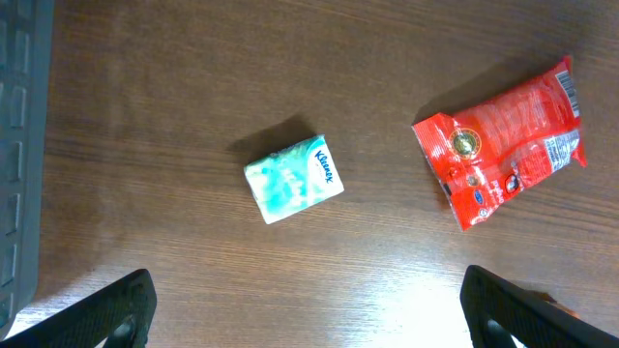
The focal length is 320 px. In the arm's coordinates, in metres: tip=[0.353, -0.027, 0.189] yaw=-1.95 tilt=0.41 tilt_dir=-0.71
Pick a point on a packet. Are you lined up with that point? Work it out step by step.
Packet: pixel (293, 178)
Going straight down, the gripper lands at: (280, 201)
Gap right in the image ≈ 0.012 m
Gap up in the image ≈ 0.020 m
Image right, in the arm's axes = (cos(yaw), sin(yaw)) = (cos(-1.95), sin(-1.95)) = (-0.370, -0.929)
Image up, in the arm's axes = (-sin(yaw), cos(yaw)) = (0.929, -0.370)
Move = gap right · image right + gap up · image up = 0.012 · (-0.370, -0.929) + 0.020 · (0.929, -0.370) = (0.014, -0.019) m
New position = tip + move = (0.353, -0.027) + (0.014, -0.019) = (0.367, -0.046) m
Distance to move = √(0.014² + (-0.019)²) = 0.024 m
Lined up (within 0.02 m)? 0.024 ≥ 0.02, so no
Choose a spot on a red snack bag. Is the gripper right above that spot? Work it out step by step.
Red snack bag: pixel (495, 148)
Going straight down, the gripper lands at: (280, 201)
Gap right in the image ≈ 0.201 m
Gap up in the image ≈ 0.048 m
Image right, in the arm's axes = (cos(yaw), sin(yaw)) = (cos(-1.95), sin(-1.95)) = (-0.370, -0.929)
Image up, in the arm's axes = (-sin(yaw), cos(yaw)) = (0.929, -0.370)
Move = gap right · image right + gap up · image up = 0.201 · (-0.370, -0.929) + 0.048 · (0.929, -0.370) = (-0.030, -0.204) m
New position = tip + move = (0.353, -0.027) + (-0.030, -0.204) = (0.323, -0.231) m
Distance to move = √((-0.030)² + (-0.204)²) = 0.206 m
Lined up (within 0.02 m)? 0.206 ≥ 0.02, so no
